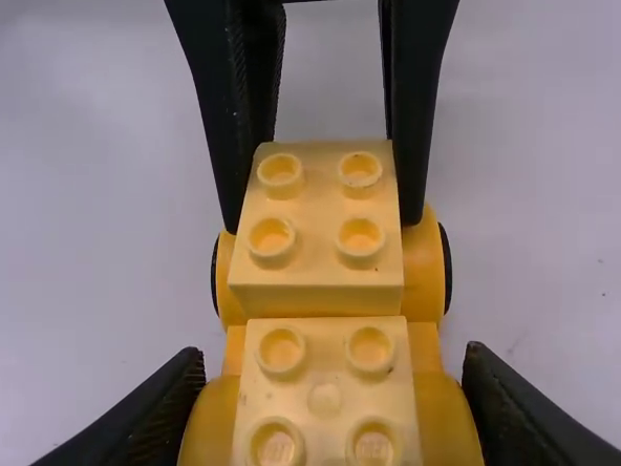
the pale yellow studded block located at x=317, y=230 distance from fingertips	0.036 metres.
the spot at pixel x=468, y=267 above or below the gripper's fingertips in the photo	Above.
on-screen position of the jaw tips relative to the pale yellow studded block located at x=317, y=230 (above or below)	Below.
